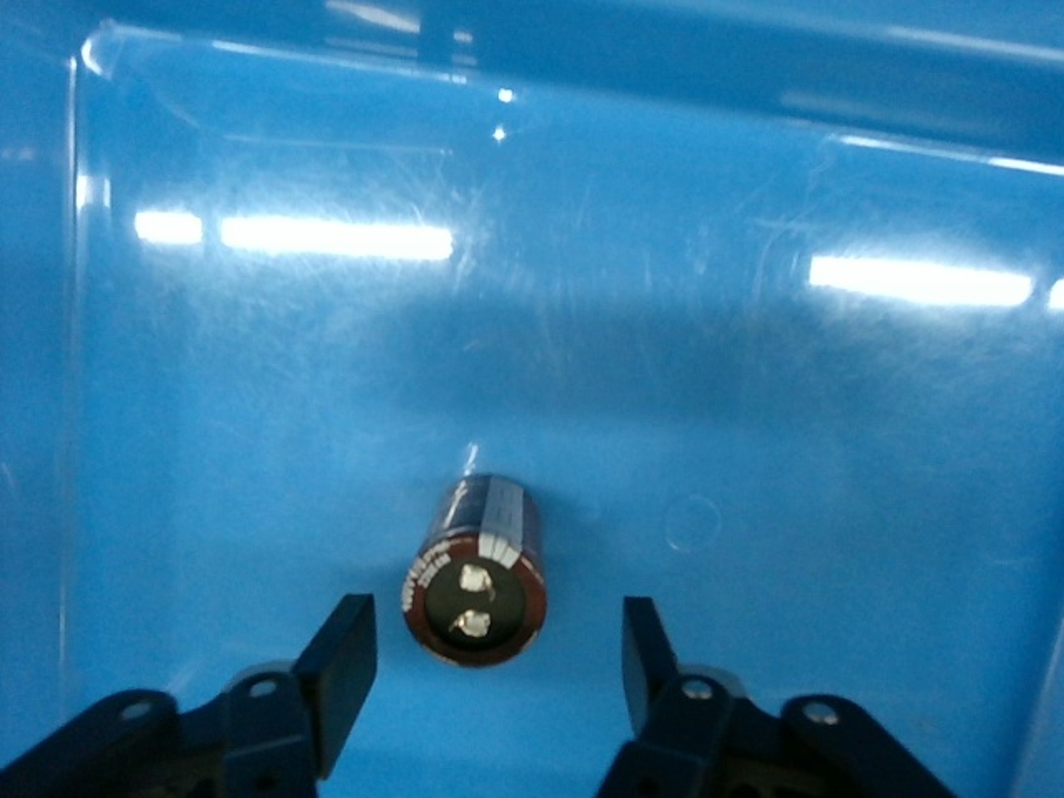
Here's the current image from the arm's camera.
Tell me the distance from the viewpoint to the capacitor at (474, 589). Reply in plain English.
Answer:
In this image, the depth of the capacitor at (474, 589) is roughly 13 centimetres.
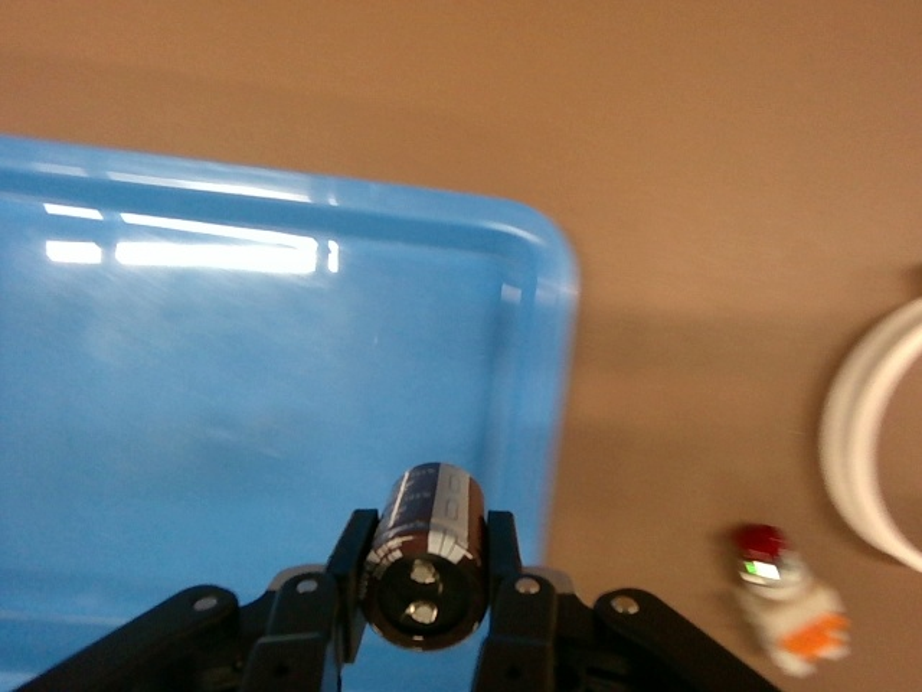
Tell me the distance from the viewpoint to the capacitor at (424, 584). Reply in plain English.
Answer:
In this image, the depth of the capacitor at (424, 584) is roughly 13 centimetres.
